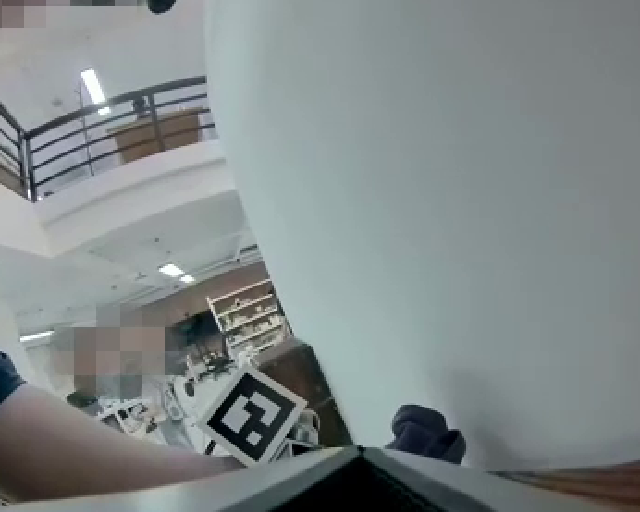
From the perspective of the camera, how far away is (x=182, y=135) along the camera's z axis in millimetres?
2787

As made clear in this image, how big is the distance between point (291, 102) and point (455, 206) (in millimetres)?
294

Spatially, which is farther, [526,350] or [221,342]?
[221,342]

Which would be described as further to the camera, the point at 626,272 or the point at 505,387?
the point at 505,387

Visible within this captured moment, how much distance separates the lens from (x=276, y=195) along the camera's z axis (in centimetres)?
54.4

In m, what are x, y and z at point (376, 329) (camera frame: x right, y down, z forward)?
(0.076, 0.100, 0.366)

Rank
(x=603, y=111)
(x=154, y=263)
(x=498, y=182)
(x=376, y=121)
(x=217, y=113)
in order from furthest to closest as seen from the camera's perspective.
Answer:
(x=154, y=263) → (x=217, y=113) → (x=376, y=121) → (x=498, y=182) → (x=603, y=111)

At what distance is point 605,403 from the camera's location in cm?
11.2

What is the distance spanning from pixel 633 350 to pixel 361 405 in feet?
1.606

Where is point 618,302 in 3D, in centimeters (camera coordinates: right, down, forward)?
(17.0, 1.7, 10.5)

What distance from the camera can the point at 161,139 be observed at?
258.4cm

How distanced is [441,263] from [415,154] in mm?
96

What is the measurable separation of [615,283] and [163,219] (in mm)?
2978

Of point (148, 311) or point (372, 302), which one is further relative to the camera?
point (148, 311)

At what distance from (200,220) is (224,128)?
2526mm

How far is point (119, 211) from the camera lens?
2.267 metres

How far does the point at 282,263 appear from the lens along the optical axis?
0.654 meters

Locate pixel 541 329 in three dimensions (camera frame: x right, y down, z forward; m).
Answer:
(0.156, 0.047, 0.156)

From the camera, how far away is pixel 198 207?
2.709 meters

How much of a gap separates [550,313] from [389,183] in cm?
18.1

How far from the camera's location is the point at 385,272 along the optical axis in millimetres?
311

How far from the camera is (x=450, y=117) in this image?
185mm

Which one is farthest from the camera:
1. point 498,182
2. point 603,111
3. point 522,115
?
point 498,182
